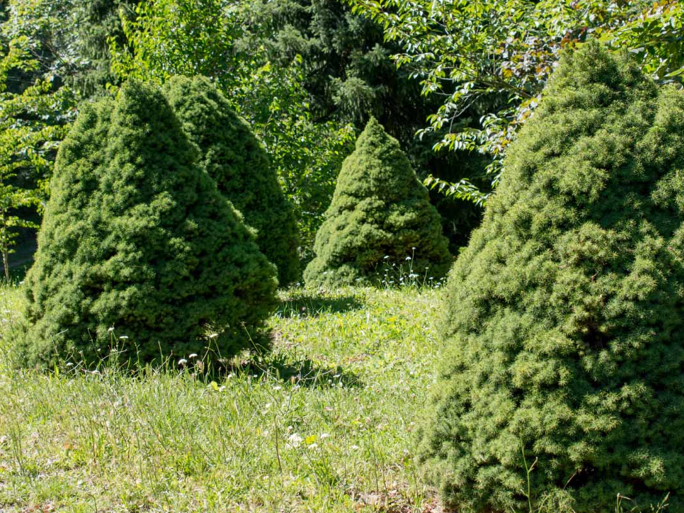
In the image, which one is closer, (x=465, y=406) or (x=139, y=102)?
(x=465, y=406)

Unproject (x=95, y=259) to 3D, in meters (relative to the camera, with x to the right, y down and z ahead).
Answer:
(-1.96, 0.02, 5.60)

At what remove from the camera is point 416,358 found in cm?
598

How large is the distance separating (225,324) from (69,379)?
1.22 m

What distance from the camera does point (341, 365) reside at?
5949mm

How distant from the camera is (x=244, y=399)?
4540 millimetres

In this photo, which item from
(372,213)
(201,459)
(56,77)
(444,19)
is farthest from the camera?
(56,77)

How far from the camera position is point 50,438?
4.29 meters

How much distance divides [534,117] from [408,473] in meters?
1.89

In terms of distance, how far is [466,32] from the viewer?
842 centimetres

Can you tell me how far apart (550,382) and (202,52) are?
38.6 ft

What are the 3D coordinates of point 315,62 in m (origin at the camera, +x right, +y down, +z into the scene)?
(-0.68, -5.03, 17.69)

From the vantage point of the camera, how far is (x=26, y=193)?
13.8 meters

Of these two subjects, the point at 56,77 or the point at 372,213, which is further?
the point at 56,77

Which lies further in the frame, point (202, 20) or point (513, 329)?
point (202, 20)

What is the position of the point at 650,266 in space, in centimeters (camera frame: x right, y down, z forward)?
(131, 4, 282)

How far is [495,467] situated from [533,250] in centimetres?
98

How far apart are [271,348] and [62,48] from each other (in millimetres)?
19930

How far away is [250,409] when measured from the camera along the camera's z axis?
172 inches

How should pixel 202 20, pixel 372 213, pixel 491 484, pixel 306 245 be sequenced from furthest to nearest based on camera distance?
pixel 306 245 → pixel 202 20 → pixel 372 213 → pixel 491 484

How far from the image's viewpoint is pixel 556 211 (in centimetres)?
303

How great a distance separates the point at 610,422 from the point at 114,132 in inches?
181

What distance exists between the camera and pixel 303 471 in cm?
356
